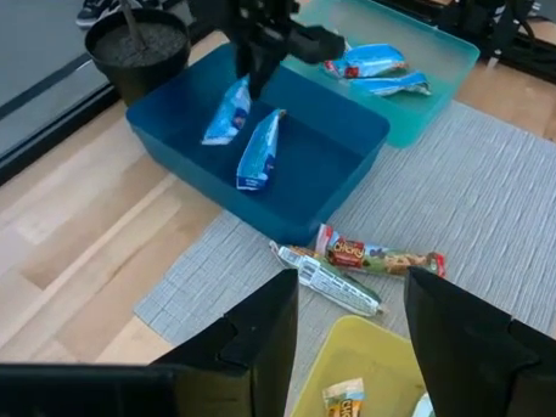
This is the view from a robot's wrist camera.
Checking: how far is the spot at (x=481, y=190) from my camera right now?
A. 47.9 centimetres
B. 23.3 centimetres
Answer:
A.
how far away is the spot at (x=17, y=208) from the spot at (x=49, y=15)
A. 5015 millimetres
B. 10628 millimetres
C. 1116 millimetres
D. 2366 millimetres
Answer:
D.
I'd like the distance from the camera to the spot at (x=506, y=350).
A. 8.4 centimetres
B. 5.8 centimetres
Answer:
B.
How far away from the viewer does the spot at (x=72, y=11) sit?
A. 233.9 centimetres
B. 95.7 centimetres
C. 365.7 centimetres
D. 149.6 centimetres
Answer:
A.
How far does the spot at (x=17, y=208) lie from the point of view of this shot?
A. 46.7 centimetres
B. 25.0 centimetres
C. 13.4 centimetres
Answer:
A.
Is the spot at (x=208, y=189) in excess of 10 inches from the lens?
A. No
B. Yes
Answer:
B.
